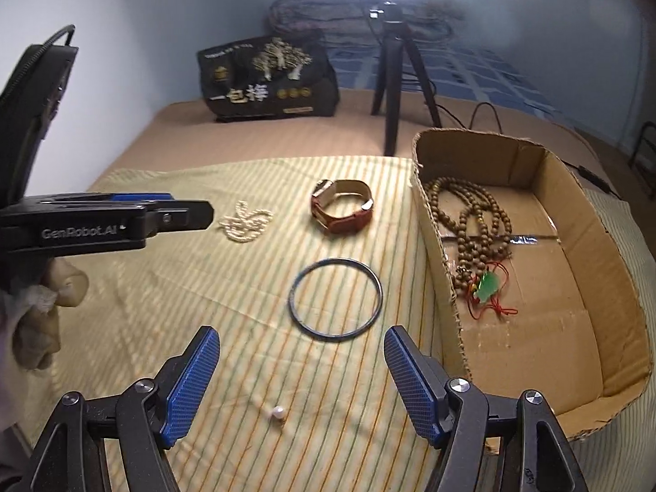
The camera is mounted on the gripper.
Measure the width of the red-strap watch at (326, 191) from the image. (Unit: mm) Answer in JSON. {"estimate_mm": 56}
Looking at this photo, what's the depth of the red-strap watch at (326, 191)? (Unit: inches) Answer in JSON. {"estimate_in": 10.0}
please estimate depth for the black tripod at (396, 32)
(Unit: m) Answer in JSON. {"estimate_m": 0.232}
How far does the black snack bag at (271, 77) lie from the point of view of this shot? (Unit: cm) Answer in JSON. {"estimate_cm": 37.1}
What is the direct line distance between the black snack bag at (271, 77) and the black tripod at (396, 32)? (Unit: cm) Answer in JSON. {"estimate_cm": 21.2}
